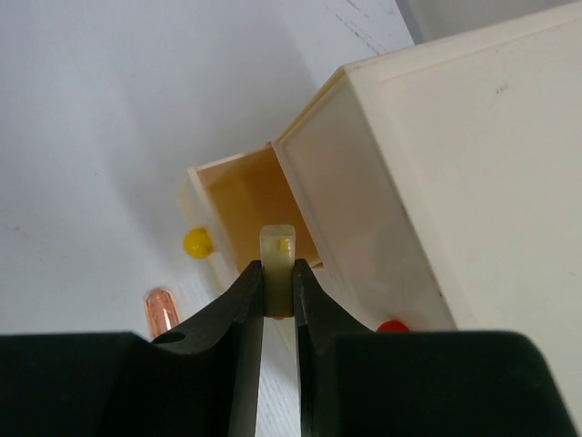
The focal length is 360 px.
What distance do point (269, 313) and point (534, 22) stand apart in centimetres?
18.5

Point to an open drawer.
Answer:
(238,193)

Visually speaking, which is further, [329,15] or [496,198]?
[329,15]

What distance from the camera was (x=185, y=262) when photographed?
1.066 ft

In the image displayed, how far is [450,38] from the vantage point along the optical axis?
14.9 centimetres

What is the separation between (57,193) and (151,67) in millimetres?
143

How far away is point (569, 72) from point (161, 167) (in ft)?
0.99

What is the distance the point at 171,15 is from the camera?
13.84 inches

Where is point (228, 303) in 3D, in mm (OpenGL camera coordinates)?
(-17, -22, -96)

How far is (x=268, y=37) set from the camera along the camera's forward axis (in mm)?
389

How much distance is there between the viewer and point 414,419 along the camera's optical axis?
0.095ft

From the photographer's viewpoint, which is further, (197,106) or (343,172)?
(197,106)

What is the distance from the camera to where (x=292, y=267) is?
0.14 metres

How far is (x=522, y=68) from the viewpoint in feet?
0.54

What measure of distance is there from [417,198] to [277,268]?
0.06 meters

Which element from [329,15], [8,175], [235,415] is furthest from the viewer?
[329,15]

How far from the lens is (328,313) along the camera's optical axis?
0.290 ft

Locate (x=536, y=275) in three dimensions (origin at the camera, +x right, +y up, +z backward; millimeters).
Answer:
(101, -23, -148)
